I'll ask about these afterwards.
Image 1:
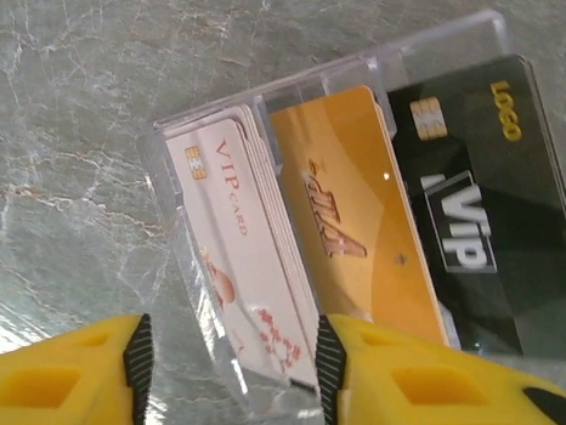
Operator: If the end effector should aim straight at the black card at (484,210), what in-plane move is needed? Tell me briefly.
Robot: Adjust 70 millimetres right and 1 millimetre up.
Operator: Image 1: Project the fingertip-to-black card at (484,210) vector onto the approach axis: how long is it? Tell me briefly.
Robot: 45 millimetres ahead.
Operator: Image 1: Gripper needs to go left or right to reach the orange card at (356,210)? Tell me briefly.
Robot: I'd say right.
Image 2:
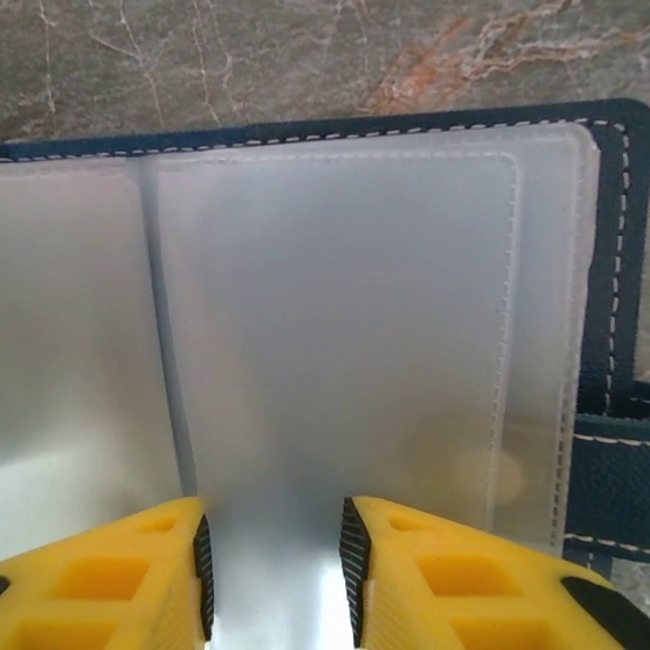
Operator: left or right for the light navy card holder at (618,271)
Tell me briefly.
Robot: I'm going with right.
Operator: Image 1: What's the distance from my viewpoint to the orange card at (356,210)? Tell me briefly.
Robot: 144 millimetres or so.
